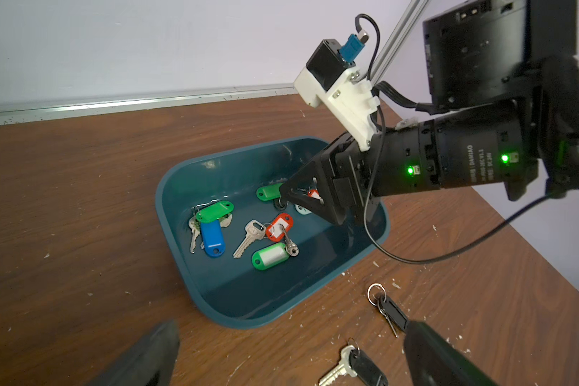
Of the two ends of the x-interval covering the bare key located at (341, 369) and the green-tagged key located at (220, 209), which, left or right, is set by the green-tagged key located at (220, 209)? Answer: left
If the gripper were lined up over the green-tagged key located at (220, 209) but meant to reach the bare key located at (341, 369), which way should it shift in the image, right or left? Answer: right
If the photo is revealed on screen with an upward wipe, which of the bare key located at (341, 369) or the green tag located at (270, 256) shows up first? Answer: the bare key
